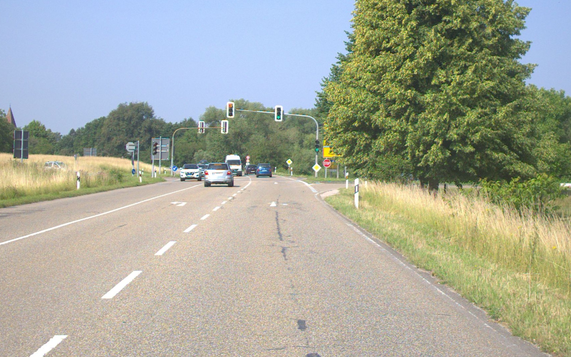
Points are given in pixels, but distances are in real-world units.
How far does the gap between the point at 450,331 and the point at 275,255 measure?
26.8ft

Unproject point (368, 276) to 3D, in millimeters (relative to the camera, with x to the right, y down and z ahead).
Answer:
(1105, 1306, 15326)

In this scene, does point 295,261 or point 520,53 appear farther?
point 520,53

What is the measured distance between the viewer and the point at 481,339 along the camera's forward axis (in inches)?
395

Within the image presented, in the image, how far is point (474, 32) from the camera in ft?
169

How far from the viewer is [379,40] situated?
52.7 meters

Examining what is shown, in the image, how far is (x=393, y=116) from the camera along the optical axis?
50114mm

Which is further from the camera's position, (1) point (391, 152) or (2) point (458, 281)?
(1) point (391, 152)

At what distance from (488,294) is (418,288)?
47.3 inches

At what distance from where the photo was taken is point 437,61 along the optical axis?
50.0 metres

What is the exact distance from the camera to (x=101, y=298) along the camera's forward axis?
12.6m

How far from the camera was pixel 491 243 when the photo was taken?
21.8 m

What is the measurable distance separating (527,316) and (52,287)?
5678mm

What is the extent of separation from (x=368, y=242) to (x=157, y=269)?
6.42 m

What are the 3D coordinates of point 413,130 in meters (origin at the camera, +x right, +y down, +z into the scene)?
(5.62, -2.07, 50.17)

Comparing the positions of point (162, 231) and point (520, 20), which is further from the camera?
point (520, 20)

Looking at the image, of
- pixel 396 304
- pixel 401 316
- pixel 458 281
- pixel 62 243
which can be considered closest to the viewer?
pixel 401 316

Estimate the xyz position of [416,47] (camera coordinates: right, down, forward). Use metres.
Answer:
(5.80, -5.78, 50.82)

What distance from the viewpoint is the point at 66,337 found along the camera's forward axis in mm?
9759

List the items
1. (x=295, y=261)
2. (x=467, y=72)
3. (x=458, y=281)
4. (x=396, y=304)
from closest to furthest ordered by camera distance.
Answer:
(x=396, y=304) → (x=458, y=281) → (x=295, y=261) → (x=467, y=72)

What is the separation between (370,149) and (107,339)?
4270 centimetres

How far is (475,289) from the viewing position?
1349 cm

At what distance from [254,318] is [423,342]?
1.92 meters
